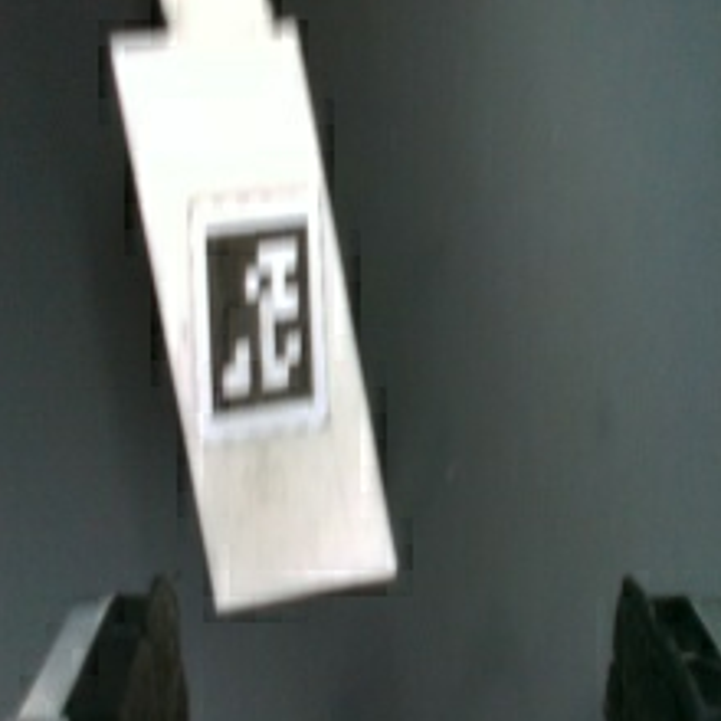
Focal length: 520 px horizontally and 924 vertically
Please tell me the depth of the spot at pixel (80, 299) as seen from the camera.
[A] 19 cm
[B] 27 cm
[C] 13 cm
[D] 39 cm
C
camera distance: the spot at pixel (702, 214) less than the spot at pixel (214, 362)?
[A] No
[B] Yes
A
What's the depth of the spot at pixel (126, 394) in this frame?
[A] 22 cm
[B] 13 cm
B
Does the spot at pixel (516, 529) or the spot at pixel (208, 231) sit farther from the camera?
[A] the spot at pixel (208, 231)
[B] the spot at pixel (516, 529)
B
camera to the spot at pixel (388, 584) distance pls
[A] 14 cm
[B] 69 cm
[C] 24 cm
[D] 40 cm
A
The spot at pixel (516, 529) to the spot at pixel (80, 299), how far?
[A] 8 cm
[B] 12 cm
B
